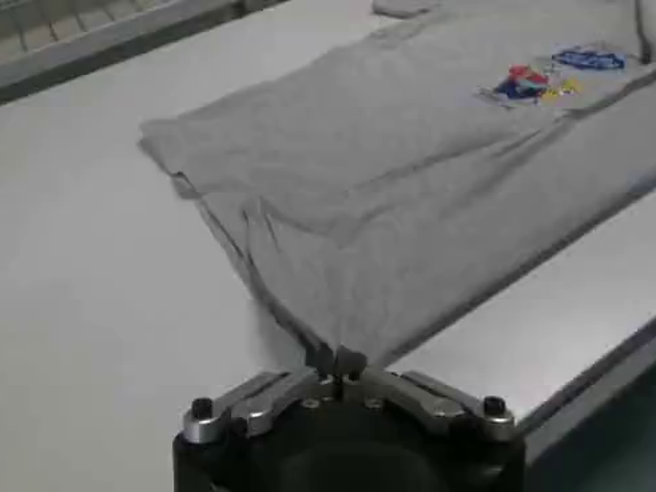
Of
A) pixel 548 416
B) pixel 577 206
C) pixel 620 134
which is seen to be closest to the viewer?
pixel 548 416

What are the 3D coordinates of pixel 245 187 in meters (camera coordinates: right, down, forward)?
(-0.067, -0.046, 0.351)

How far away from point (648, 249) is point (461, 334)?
0.446ft

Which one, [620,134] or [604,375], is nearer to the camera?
[604,375]

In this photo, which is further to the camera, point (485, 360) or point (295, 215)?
point (295, 215)

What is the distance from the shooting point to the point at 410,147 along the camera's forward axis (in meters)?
0.366

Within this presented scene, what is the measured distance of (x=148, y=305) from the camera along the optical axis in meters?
0.289

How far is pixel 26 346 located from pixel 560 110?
17.42 inches

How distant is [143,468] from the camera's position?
0.718 ft

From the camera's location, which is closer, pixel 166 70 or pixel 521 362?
pixel 521 362

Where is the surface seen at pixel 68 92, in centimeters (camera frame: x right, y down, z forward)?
(-31.5, -18.6, 52.1)

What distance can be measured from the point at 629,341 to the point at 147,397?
26.8 centimetres

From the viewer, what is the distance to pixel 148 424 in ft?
0.769

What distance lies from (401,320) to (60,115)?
462 millimetres

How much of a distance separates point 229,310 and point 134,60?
438mm

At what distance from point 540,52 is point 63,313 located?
1.599ft

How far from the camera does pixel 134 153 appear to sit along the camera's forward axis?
41.7 centimetres

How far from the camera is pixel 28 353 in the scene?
0.892 feet

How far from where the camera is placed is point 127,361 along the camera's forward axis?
26.2cm

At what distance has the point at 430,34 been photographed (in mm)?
505

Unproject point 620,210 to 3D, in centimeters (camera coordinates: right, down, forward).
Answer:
(19.7, -2.4, 30.6)

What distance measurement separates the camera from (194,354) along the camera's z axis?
261 millimetres

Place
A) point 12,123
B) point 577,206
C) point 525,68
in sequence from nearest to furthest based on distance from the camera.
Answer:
point 577,206
point 525,68
point 12,123
